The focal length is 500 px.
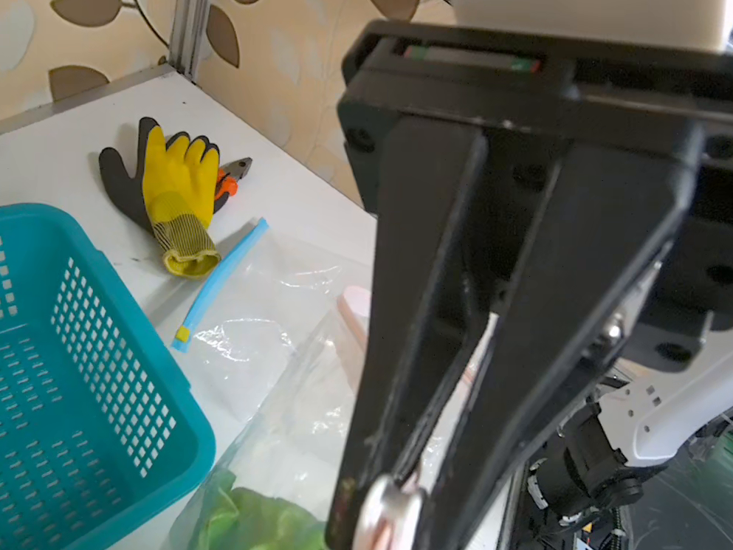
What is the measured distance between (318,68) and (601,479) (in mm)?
653

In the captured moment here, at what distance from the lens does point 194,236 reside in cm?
54.7

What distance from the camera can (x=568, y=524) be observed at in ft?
1.77

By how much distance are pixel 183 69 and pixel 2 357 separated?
0.57m

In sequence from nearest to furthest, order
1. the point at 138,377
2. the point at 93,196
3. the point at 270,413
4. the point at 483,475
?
the point at 483,475 → the point at 138,377 → the point at 270,413 → the point at 93,196

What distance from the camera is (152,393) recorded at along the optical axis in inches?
14.90

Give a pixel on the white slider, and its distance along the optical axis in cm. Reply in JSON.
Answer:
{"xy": [389, 528], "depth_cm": 9.1}

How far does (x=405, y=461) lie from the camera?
0.10 metres

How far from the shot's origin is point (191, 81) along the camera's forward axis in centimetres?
86.1

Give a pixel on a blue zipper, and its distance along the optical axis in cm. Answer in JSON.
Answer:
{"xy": [219, 283], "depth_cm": 54.0}

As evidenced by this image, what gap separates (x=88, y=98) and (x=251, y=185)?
248 mm

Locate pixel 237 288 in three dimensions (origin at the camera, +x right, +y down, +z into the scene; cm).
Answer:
(-14.9, 1.6, 56.7)

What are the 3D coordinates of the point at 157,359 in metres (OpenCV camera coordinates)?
(-0.161, 0.062, 0.376)

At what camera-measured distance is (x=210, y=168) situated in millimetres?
630

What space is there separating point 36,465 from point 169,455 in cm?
10.9

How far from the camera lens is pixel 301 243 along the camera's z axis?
0.67 m

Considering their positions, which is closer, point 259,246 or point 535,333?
point 535,333

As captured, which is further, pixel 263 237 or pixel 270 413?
pixel 263 237

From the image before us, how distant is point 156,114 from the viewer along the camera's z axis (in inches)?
28.03
